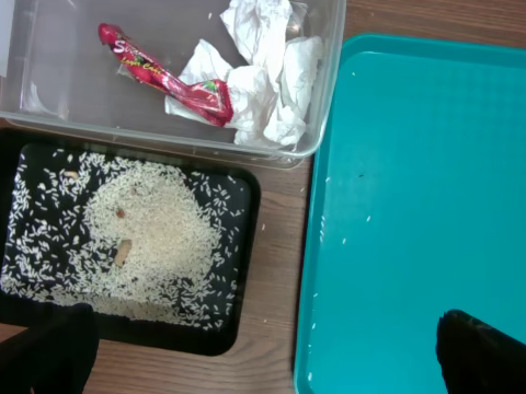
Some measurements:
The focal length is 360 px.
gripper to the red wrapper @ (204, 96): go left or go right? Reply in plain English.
Left for the red wrapper @ (204, 96).
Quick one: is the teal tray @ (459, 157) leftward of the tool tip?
no
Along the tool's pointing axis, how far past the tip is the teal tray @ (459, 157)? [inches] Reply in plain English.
11.6 inches more.
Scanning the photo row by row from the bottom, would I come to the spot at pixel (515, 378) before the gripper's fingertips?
Yes.
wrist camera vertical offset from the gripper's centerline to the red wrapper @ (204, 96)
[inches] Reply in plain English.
Offset is 0.4 inches up.
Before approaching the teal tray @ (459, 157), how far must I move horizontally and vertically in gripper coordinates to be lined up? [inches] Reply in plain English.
The gripper should go 8.1 inches right and 2.2 inches down.
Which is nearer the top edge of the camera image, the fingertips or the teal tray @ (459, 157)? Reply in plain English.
The teal tray @ (459, 157) is closer to the top edge than the fingertips.
